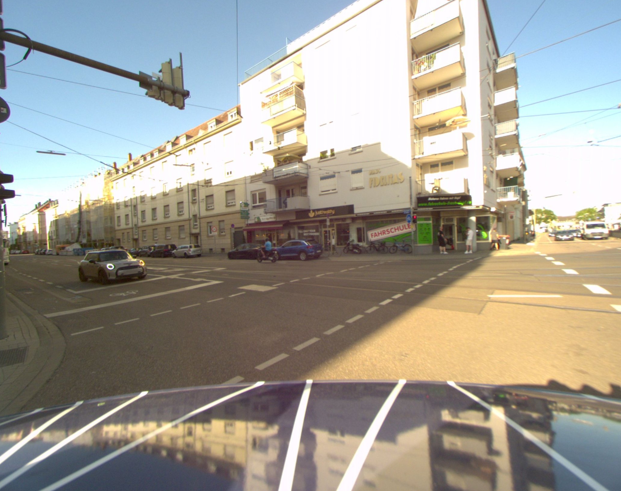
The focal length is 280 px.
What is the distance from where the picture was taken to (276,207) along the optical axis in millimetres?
26488

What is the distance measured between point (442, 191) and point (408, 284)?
12160mm

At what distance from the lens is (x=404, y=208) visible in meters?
18.9

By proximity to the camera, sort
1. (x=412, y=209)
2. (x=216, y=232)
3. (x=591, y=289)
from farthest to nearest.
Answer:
(x=216, y=232) → (x=412, y=209) → (x=591, y=289)

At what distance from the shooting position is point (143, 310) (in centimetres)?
731

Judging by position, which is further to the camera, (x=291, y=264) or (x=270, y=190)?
(x=270, y=190)

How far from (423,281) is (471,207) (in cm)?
1264

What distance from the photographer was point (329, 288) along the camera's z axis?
844 cm

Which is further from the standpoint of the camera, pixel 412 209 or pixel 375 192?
pixel 375 192

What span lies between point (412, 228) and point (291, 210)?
32.3 ft

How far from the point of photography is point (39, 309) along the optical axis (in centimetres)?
817

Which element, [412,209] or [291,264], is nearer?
[291,264]

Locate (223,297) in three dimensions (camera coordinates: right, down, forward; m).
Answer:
(-2.62, 1.54, 8.28)

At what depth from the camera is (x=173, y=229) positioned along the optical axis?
3944 cm

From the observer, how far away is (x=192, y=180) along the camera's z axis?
1407 inches

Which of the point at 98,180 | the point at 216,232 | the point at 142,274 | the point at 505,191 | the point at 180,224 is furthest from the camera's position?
the point at 98,180

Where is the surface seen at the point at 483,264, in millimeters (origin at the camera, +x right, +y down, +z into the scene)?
(7853, 847, 12542)

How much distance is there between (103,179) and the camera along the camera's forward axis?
52.3 m

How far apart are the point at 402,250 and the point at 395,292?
13.7 metres

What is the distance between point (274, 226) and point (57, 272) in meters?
16.2

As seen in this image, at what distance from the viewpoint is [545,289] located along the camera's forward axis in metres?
6.99

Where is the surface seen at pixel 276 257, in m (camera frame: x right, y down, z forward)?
(-2.22, 0.77, 17.98)

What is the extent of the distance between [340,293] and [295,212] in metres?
18.1
